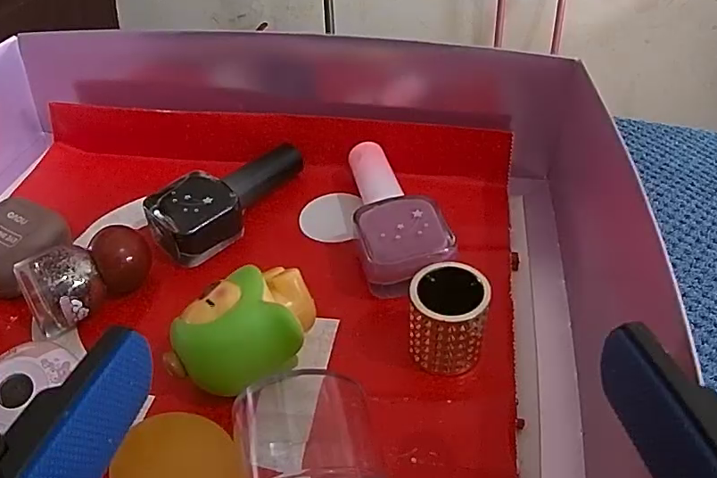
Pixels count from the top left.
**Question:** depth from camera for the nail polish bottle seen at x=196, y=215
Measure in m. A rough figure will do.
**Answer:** roughly 0.21 m

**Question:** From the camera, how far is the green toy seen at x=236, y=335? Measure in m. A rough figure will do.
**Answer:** roughly 0.15 m

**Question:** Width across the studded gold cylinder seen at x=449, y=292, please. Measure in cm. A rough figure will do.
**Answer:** roughly 2 cm

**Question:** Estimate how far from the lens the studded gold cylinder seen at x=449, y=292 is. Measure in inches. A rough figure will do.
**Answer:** roughly 7 in

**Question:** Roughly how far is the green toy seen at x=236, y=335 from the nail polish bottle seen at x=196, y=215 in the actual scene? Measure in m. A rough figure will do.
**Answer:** roughly 0.08 m

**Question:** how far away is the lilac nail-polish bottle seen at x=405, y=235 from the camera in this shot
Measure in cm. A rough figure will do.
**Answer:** roughly 20 cm

